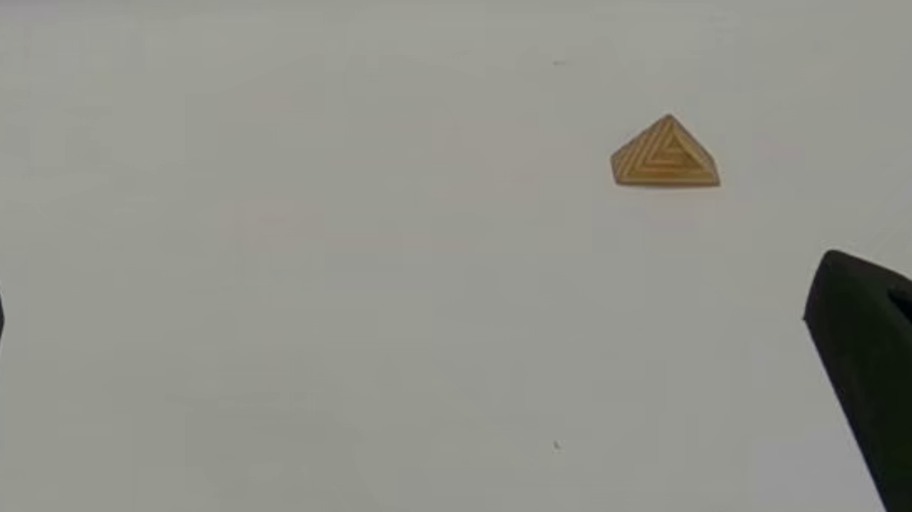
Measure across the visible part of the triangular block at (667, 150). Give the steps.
Actual size ≈ 4.0 cm
Edge pixels: (617, 150), (706, 150)
Size in pixels = 706 − 617 = 89 px
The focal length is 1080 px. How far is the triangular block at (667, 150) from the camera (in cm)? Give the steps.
Distance = focal length × actual size / size in pixels = 1080 × 4.0 / 89 = 48.5 cm
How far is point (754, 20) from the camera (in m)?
0.615
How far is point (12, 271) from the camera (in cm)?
47.0
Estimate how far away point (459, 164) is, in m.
0.519
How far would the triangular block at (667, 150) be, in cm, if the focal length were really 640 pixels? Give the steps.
Distance = focal length × actual size / size in pixels = 640 × 4.0 / 89 = 28.8 cm
